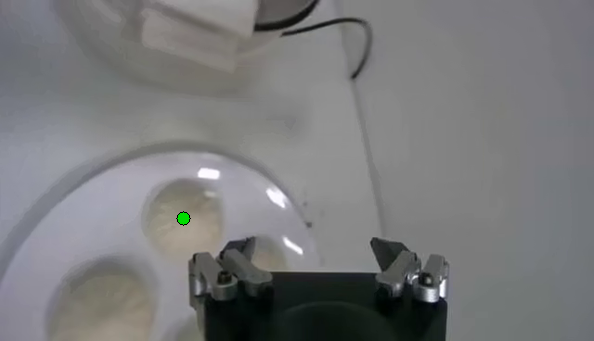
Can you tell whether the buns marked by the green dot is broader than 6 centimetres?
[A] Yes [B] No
A
